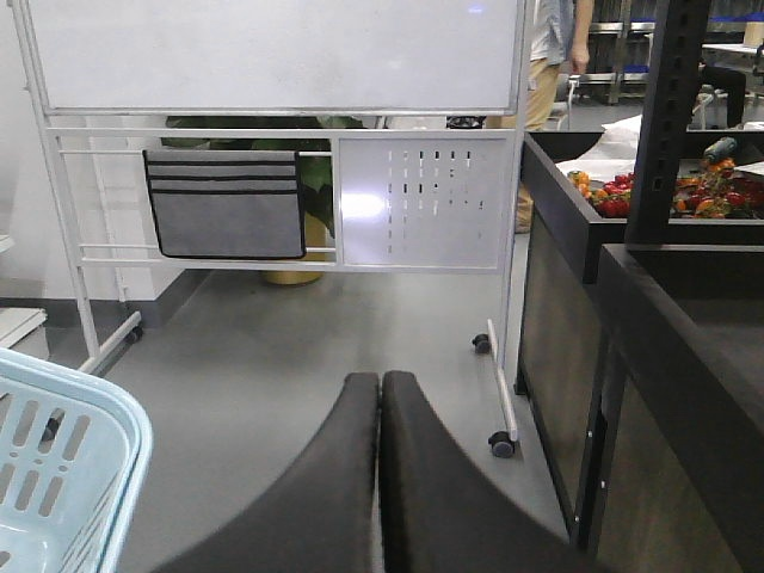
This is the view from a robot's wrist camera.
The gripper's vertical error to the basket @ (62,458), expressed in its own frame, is 19 cm down.
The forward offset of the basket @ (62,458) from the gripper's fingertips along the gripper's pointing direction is 23 cm.
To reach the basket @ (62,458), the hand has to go left.
